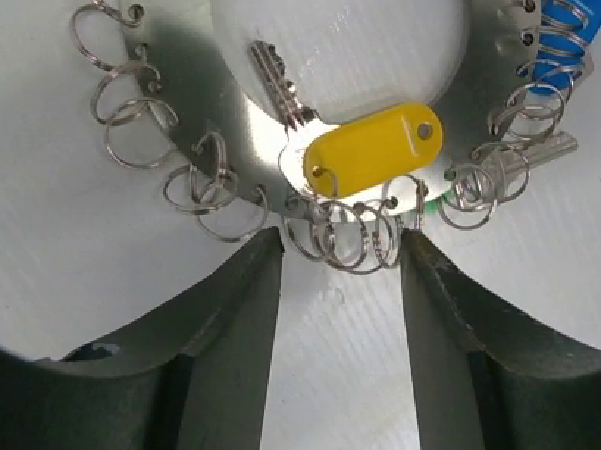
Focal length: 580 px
A mislabeled point sits on the yellow-headed key at (372, 143) although it was supposed to mark the blue-headed key at (570, 24). Is the mistake an offset to the right or left? Answer: left
For a loop over y counting up from 0 in top-left-origin pixel coordinates, which is reached first, the blue-headed key at (570, 24) or the yellow-headed key at (372, 143)? Answer: the blue-headed key
Suppose this photo were printed on window glass so it reads correctly from indoors. Seen from indoors, is the yellow-headed key at (372, 143) to the right or left of the blue-headed key at (570, 24)? Answer: left
